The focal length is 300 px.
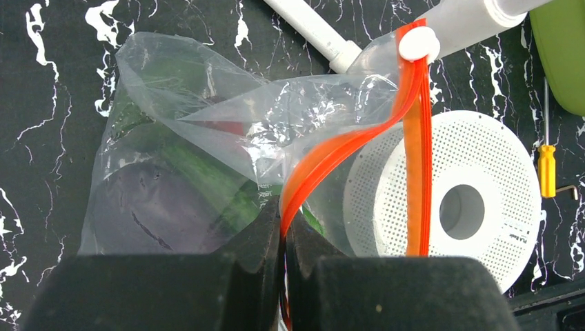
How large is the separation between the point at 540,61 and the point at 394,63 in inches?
15.60

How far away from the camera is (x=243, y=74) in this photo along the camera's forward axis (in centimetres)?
29.6

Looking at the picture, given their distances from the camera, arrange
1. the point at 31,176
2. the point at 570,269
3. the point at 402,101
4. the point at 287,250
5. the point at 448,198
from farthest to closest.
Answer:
the point at 570,269
the point at 448,198
the point at 31,176
the point at 402,101
the point at 287,250

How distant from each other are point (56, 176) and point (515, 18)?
1.165ft

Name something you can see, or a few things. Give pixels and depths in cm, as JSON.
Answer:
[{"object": "green pepper", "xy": [221, 186], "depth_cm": 28.7}, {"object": "orange-red zipper", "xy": [344, 148], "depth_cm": 11.9}, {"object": "purple eggplant", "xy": [138, 199], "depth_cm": 28.3}]

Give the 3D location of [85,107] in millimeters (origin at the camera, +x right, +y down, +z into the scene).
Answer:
(-181, -55, 266)

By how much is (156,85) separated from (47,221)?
0.507 ft

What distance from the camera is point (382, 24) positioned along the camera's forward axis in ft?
1.106

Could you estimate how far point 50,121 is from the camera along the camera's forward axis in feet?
0.850

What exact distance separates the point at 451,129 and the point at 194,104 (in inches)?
9.68

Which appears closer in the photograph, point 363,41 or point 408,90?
point 408,90

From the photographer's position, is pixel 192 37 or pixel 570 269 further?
pixel 570 269

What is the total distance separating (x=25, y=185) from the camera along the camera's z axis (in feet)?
0.838

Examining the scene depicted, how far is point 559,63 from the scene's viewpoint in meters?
0.364

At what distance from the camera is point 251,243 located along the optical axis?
0.283 feet

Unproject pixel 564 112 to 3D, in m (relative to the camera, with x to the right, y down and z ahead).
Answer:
(0.385, -0.078, 0.409)

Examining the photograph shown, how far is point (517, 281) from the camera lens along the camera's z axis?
1.291ft

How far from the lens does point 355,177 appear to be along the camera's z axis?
318 millimetres
